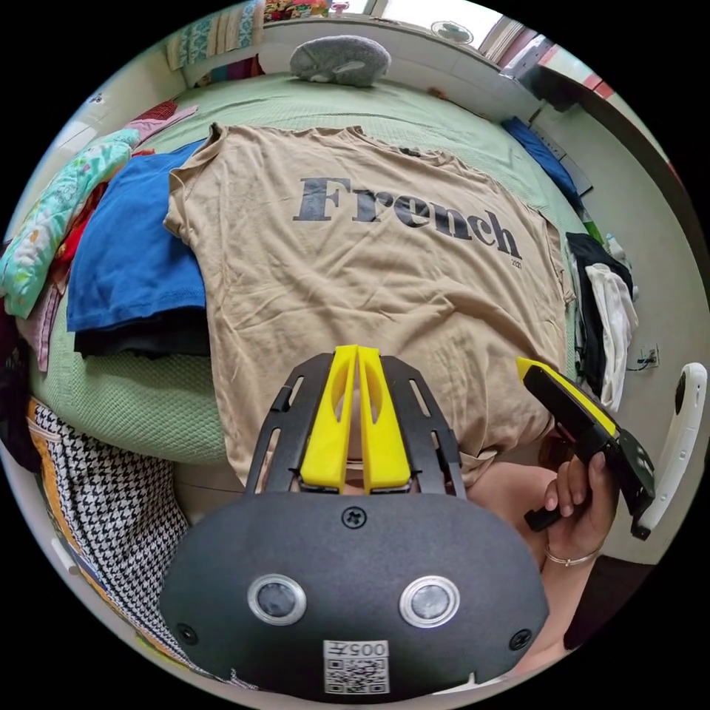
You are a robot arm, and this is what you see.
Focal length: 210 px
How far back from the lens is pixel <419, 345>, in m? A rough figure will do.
0.22 metres.
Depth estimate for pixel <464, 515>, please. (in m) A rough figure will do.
0.04 metres.
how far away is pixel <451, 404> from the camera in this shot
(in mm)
227 millimetres.
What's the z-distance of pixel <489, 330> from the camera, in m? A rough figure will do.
0.24 metres.
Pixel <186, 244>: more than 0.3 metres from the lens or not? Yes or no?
No.
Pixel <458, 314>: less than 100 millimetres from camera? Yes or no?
No.
